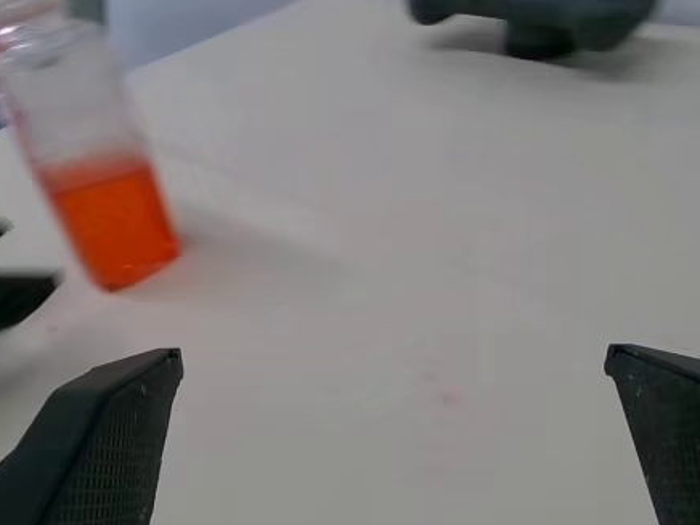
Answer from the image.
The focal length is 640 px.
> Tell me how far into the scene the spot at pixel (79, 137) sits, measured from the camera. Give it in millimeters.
319 mm
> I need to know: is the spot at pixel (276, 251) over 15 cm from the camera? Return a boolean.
True
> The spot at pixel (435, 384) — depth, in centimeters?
25.9 cm
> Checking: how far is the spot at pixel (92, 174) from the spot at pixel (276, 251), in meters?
0.105 m
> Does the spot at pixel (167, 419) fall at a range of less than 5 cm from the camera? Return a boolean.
False
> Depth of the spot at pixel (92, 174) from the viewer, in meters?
0.328 m
